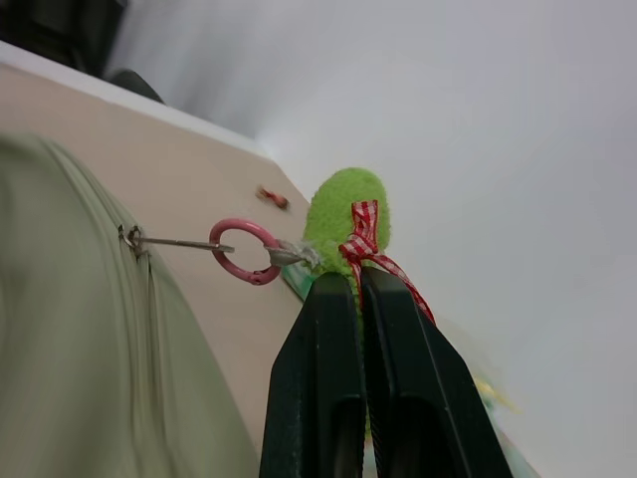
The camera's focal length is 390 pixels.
How far is the green plush keychain at <343, 214> from me, looking through this camera? Round it.

11 centimetres

How far is the point at <476, 407> from me, looking through this camera? Round it.

6 centimetres

How far is the red-and-white checked ribbon at <371, 244> from me, looking through this camera? Round it.

10 centimetres

How far is the point at <378, 260> from me, looking through this camera? Round it.

10 centimetres

How far is the point at <370, 226> from me, looking through this camera? Round it.

10 centimetres

How far is the point at <274, 369> from me, looking through this camera? Round it.

7 centimetres

For this image, determine the depth of the point at <340, 328>. Round it.

7 centimetres

The point at <381, 456> — depth? Round it.

7 centimetres

